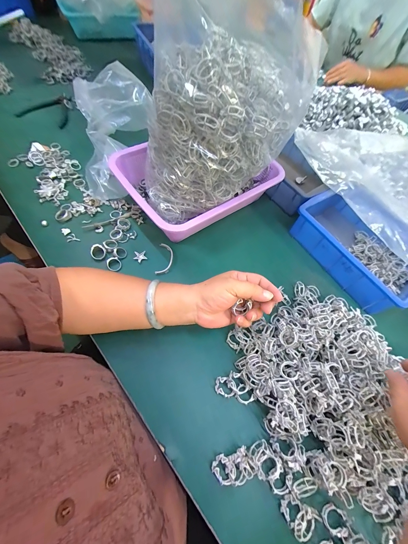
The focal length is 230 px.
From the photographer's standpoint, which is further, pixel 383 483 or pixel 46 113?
pixel 46 113

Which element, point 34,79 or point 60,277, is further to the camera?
point 34,79

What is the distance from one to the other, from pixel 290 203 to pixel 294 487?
1.533 feet

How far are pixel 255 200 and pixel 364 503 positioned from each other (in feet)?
1.653

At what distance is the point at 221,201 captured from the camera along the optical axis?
1.276 ft

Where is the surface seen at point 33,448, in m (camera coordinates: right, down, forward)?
(-0.128, 0.132, 0.169)

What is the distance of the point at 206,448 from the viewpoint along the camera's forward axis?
0.290 m

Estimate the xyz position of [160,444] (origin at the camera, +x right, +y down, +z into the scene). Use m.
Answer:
(-0.055, 0.218, 0.285)

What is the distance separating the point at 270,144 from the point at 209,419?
0.404 metres

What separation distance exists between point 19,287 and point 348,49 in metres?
1.313

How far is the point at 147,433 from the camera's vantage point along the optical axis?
28.9 cm

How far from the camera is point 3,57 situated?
598 millimetres

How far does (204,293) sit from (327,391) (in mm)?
203

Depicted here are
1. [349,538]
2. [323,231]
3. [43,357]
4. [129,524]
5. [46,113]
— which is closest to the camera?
[129,524]

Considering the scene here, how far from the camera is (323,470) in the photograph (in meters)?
0.257

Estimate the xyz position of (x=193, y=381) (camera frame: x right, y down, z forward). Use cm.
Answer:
(-1.6, 16.0, 32.7)

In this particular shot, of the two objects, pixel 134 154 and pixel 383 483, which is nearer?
pixel 383 483

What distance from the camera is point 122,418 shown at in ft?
0.823

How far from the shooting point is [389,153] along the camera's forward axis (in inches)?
24.82

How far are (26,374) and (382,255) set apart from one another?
58.1 centimetres

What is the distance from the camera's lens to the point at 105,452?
0.203m

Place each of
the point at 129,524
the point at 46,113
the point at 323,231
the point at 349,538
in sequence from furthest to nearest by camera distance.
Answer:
the point at 46,113 → the point at 323,231 → the point at 349,538 → the point at 129,524

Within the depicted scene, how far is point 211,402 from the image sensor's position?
0.315 m
